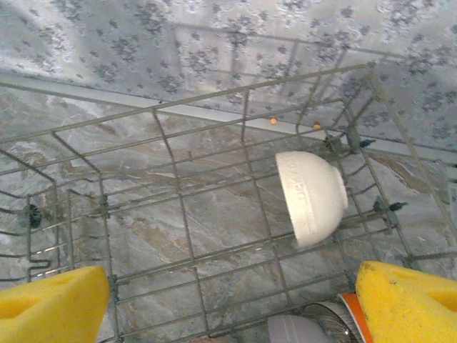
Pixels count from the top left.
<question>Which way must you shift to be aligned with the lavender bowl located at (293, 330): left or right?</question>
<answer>Right</answer>
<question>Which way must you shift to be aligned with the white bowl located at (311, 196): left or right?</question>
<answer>Right</answer>
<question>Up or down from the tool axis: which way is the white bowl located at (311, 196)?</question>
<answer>Down</answer>
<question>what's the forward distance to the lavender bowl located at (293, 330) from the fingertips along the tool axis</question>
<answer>~11.0 cm</answer>
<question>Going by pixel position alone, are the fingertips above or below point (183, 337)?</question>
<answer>Above</answer>
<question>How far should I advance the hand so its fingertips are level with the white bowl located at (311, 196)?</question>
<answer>~17.4 cm</answer>
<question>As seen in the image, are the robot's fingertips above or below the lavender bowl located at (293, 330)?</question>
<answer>Above</answer>
